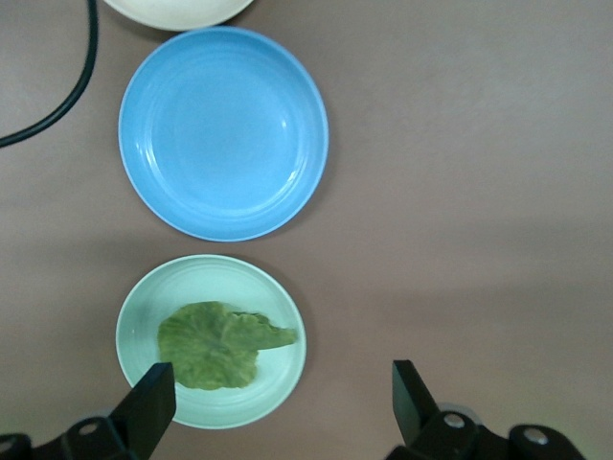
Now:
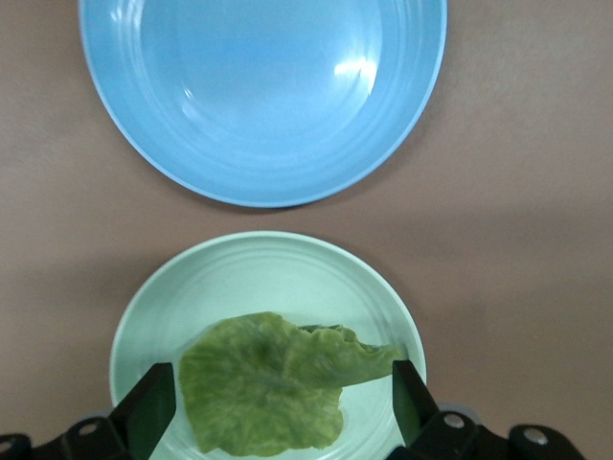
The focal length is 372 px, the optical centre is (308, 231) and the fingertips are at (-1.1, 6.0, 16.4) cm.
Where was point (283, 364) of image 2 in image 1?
[222, 333]
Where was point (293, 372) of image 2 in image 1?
[227, 339]
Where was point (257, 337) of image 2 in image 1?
[207, 316]
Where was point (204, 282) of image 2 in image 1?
[178, 279]
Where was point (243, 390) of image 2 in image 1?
[196, 347]
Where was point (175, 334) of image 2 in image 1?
[157, 310]
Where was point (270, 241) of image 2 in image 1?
[218, 260]
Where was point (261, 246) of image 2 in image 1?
[213, 262]
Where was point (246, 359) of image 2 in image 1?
[200, 329]
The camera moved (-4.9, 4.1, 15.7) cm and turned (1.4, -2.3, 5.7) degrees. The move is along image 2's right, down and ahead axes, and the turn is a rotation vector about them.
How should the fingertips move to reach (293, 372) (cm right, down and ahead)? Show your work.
In image 1: (227, 339)
Lens distortion: small
Without the rotation = (227, 339) rotated by (-1.4, 2.3, -5.7) degrees = (253, 355)
Disparity in x = 253 − 293 = -40 px
Pixels from centre = 253 − 308 = -55 px
Depth = (focal length × move right − pixels from centre × move ahead) ÷ disparity = (372 × (-4.9) − (-55) × 15.7) ÷ (-40) = (-1822.8 − (-863.5)) ÷ (-40) = -959.3 ÷ (-40) = 24.0 cm
Right of the camera = (x − centre x) × depth ÷ focal length = (293 − 308) × 24.0 ÷ 372 = -1.0 cm
Down from the camera = (y − centre y) × depth ÷ focal length = (372 − 231) × 24.0 ÷ 372 = 9.1 cm
Offset = (right, down, depth) − fingertips = (-1.0, 9.1, 24.0) − (-1.1, 6.0, 16.4) = (0.1, 3.1, 7.6) cm
Would the fingertips close on that exact spot? no
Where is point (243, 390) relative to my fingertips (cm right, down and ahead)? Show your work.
In image 1: (196, 347)
Lens distortion: small
Without the rotation = (196, 347) rotated by (-1.4, 2.3, -5.7) degrees = (224, 366)
Disparity in y = 366 − 390 = -24 px
Pixels from centre = 366 − 231 = 135 px
Depth = (focal length × move down − pixels from centre × move ahead) ÷ disparity = (372 × 4.1 − 135 × 15.7) ÷ (-24) = (1525.2 − 2119.5) ÷ (-24) = -594.3 ÷ (-24) = 24.8 cm
Right of the camera = (x − centre x) × depth ÷ focal length = (243 − 308) × 24.8 ÷ 372 = -4.3 cm
Down from the camera = (y − centre y) × depth ÷ focal length = (390 − 231) × 24.8 ÷ 372 = 10.6 cm
Offset = (right, down, depth) − fingertips = (-4.3, 10.6, 24.8) − (-1.1, 6.0, 16.4) = (-3.2, 4.6, 8.4) cm
Would the fingertips close on that exact spot? no
